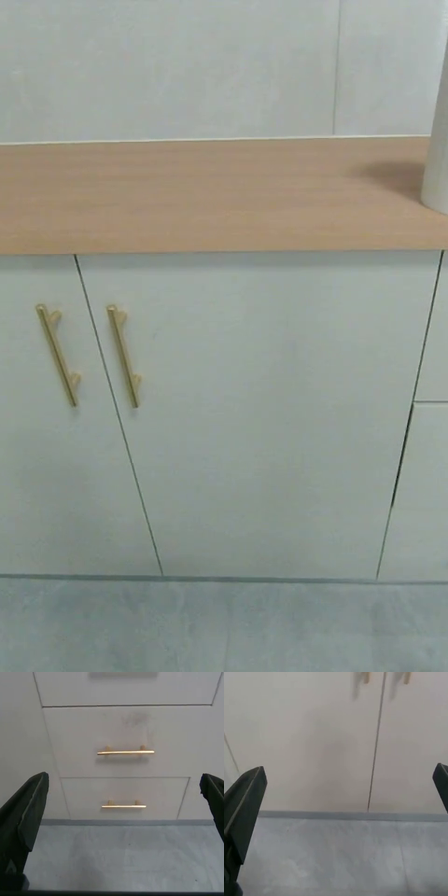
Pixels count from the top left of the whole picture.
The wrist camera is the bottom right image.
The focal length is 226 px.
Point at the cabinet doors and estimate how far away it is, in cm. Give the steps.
Position in the image: (300, 731)
Edges: (224, 733), (376, 733)
Apparent size = 376 - 224 = 152 px
Physical size ≈ 37.6 cm
Depth = focal length * physical size / apparent size = 226 * 37.6 / 152 = 55.9 cm
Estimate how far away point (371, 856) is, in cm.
76.1
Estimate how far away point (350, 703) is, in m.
0.506
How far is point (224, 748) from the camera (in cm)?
59.2
